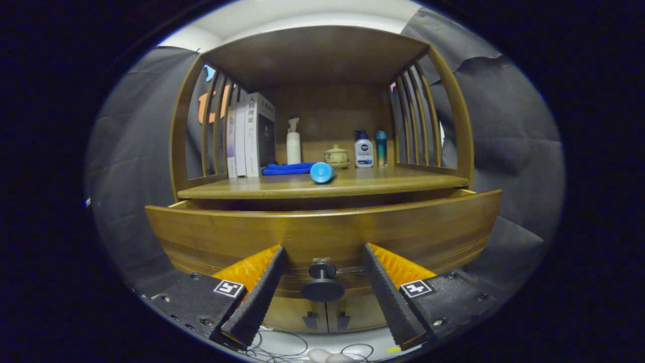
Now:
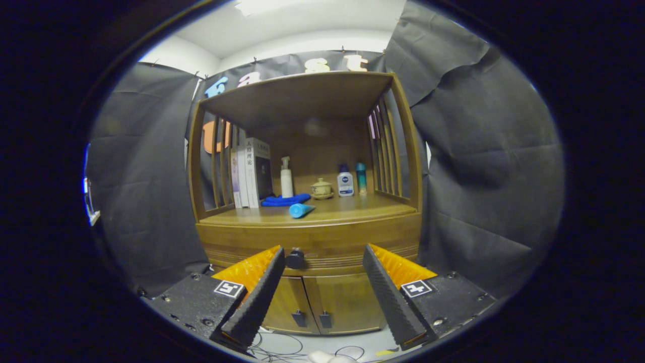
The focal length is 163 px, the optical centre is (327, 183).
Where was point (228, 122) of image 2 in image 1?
[228, 79]
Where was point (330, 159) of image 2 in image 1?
[346, 125]
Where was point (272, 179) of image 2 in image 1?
[275, 146]
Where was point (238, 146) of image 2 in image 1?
[238, 103]
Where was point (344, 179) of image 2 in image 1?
[364, 147]
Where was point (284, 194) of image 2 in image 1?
[290, 162]
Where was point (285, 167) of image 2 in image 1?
[293, 130]
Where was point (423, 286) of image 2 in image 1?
on the gripper
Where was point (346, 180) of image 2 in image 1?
[366, 149]
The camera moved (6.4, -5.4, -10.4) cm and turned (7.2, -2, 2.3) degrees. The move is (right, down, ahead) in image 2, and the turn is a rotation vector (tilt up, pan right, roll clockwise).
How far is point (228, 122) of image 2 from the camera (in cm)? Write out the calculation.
In image 1: (228, 79)
Lens distortion: too large to triangulate
Estimated depth ≈ 48.9 cm
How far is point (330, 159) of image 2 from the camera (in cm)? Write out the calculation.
In image 1: (346, 125)
Lens distortion: too large to triangulate
Estimated depth ≈ 63.4 cm
